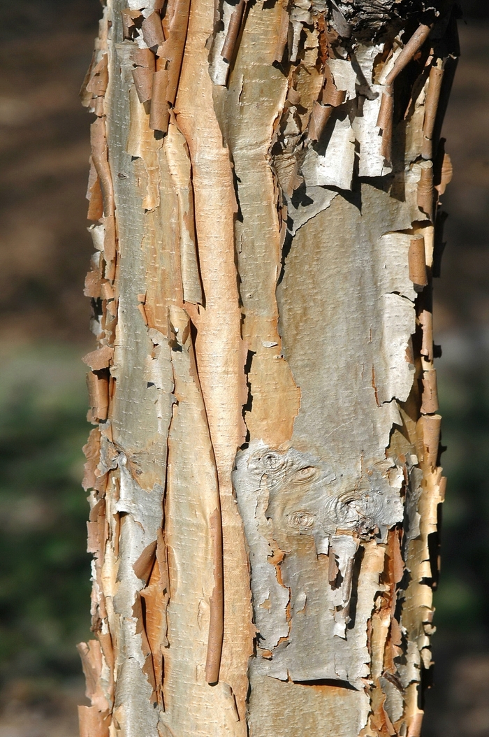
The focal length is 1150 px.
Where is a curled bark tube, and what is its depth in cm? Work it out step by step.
Position in the image: (216, 603)
Edge pixels: (213, 683), (219, 510)
Span in the image = sqrt((219 - 213)^2 + (683 - 510)^2) = 173 px
Physical span ≈ 8.5 cm
Distance = focal length * physical span / span in the image = 1150 * 8.5 / 173 = 56.5 cm
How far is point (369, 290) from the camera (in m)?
0.56
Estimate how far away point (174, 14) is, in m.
0.53
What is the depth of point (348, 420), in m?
0.56
